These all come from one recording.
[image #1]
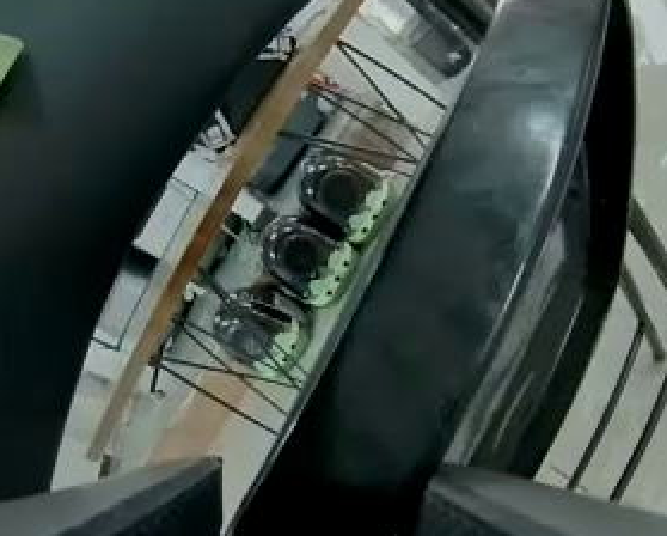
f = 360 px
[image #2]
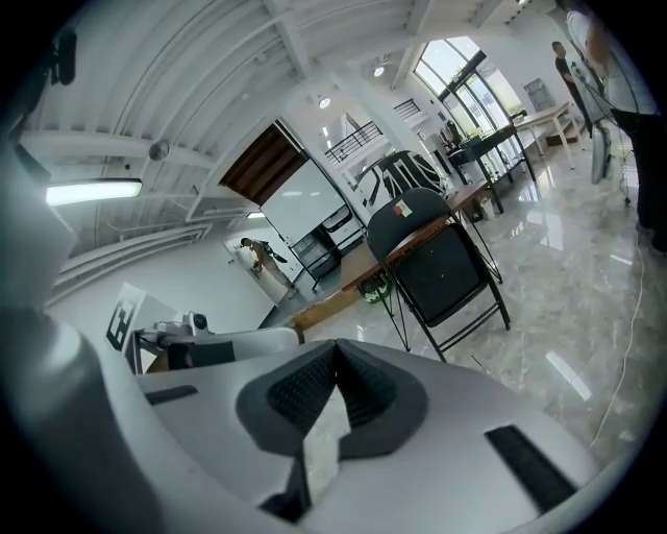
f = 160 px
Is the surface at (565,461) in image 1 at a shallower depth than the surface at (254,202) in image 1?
Yep.
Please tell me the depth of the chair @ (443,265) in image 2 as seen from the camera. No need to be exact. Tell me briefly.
0.7 m from the camera.
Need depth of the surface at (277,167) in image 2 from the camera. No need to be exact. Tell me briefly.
2.5 m, roughly.
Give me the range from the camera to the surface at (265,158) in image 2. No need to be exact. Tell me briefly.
2.3 m, roughly.
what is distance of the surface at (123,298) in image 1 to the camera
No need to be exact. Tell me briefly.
2.5 m or so.
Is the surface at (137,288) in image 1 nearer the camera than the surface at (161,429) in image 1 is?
Nope.
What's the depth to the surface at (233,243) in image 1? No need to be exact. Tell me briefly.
About 2.4 m from the camera.
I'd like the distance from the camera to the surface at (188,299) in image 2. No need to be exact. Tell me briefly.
Approximately 2.1 m.
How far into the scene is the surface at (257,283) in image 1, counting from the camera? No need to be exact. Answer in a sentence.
The camera is 1.7 m from the surface at (257,283) in image 1.
